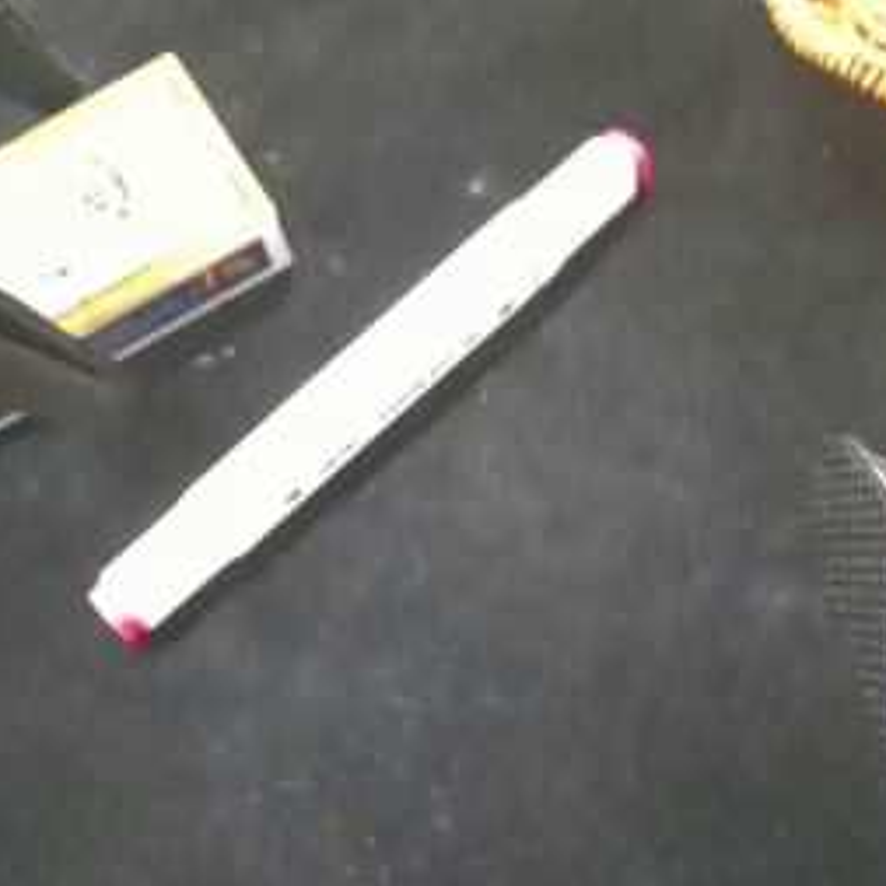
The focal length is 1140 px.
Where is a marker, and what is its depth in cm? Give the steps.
Location: (516, 253)
Opposite edges: (106, 621), (640, 142)
Span in the image = √((640 − 106)² + (621 − 142)²) = 717 px
Actual span ≈ 15.1 cm
Depth = focal length × actual span ÷ span in the image = 1140 × 15.1 ÷ 717 = 24.0 cm
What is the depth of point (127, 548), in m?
0.23
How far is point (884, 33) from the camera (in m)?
0.24
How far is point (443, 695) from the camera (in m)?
0.22
